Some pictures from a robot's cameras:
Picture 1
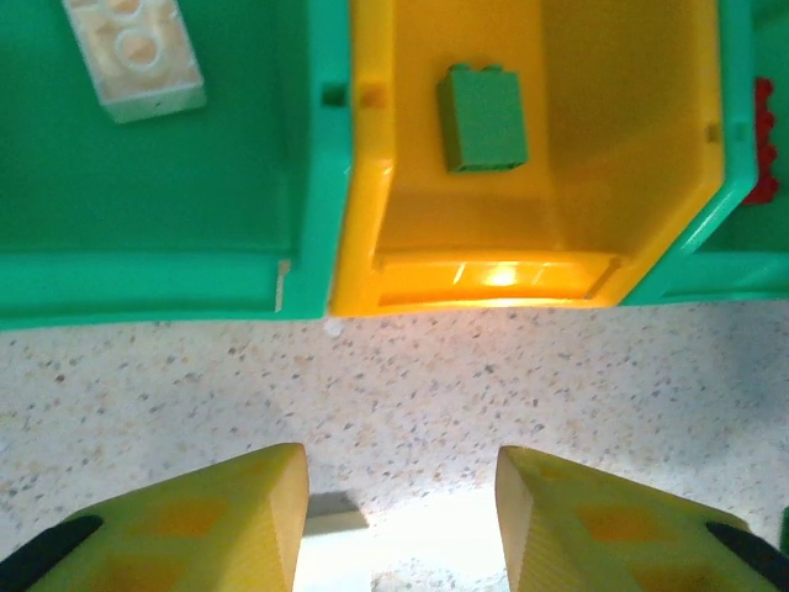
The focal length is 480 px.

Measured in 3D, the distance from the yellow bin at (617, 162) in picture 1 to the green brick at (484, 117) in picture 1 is 2.2 inches.
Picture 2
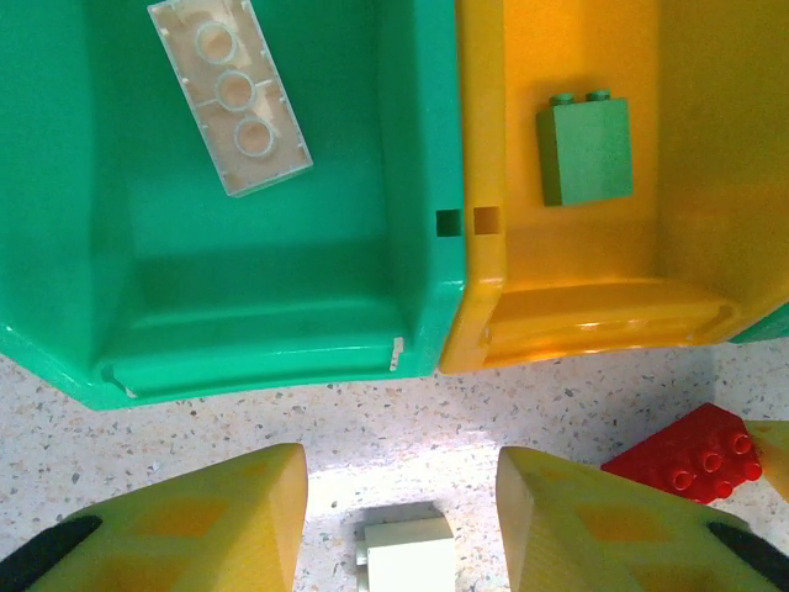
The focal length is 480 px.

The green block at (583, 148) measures 1.4 inches across.
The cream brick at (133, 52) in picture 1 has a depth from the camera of 6.0 inches.
